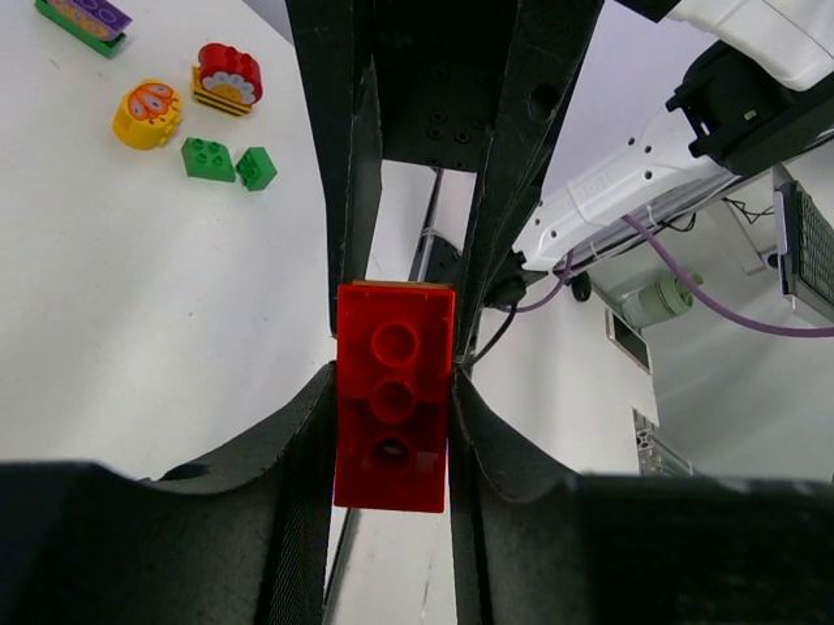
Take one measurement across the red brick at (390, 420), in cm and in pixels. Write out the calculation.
Real span ~ 6.2 cm
Endpoints: (385, 508), (398, 282)
Span in pixels = sqrt((398 - 385)**2 + (508 - 282)**2) = 226 px
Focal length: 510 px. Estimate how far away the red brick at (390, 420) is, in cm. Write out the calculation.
Distance from the camera = focal length * real span / span in pixels = 510 * 6.2 / 226 = 14.0 cm
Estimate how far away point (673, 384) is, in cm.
124.7
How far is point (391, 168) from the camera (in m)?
0.71
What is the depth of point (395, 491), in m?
0.14
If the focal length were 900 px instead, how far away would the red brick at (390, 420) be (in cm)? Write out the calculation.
Distance from the camera = focal length * real span / span in pixels = 900 * 6.2 / 226 = 24.7 cm
